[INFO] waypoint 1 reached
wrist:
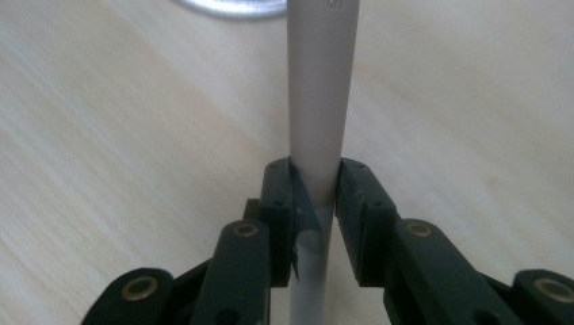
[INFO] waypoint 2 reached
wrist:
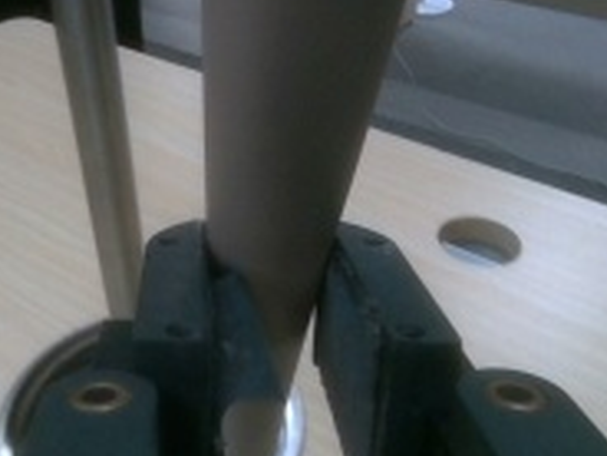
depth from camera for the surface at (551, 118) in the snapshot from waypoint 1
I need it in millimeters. About 147 millimetres.
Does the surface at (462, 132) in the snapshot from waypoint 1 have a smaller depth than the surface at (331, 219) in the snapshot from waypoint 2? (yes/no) No.
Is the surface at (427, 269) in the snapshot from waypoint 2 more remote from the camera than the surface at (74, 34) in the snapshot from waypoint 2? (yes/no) Yes.
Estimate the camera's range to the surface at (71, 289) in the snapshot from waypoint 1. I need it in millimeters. About 143 millimetres.
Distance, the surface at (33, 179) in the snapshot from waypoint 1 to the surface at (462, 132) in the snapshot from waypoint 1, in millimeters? About 218 millimetres.
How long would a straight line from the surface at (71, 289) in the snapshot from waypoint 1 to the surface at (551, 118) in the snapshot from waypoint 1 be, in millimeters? About 254 millimetres.
